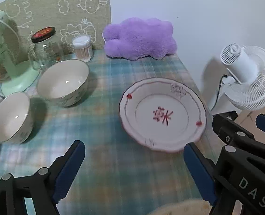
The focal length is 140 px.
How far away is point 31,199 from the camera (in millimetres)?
180

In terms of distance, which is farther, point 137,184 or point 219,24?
point 219,24

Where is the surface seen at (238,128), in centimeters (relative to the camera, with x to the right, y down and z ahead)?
(7.8, 1.6, 8.3)

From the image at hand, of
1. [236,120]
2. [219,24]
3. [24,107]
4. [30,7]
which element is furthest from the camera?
[236,120]

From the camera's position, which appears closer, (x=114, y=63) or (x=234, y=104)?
(x=114, y=63)

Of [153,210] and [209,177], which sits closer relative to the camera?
[209,177]

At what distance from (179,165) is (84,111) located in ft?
0.740

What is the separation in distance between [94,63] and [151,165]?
0.332m

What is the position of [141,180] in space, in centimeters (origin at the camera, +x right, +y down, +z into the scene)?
(1.5, 12.5, 22.2)

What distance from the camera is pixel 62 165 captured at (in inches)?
2.97

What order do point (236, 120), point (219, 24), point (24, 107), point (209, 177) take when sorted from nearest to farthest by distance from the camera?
point (209, 177) < point (24, 107) < point (219, 24) < point (236, 120)

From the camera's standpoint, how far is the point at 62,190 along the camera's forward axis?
2.59 inches

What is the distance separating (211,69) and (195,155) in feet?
2.236

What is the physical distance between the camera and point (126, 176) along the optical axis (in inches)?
8.89

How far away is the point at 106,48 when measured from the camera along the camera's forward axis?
1.299 ft

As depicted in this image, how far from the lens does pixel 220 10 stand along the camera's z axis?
37.6 cm

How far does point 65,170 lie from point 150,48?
1.303 feet

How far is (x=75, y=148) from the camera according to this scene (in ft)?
0.312

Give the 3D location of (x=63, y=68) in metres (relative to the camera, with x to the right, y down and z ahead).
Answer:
(-0.169, -0.092, 0.310)

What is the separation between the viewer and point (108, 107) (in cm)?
31.3

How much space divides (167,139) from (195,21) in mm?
444

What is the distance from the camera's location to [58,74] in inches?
12.10

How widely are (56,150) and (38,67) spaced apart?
0.252m
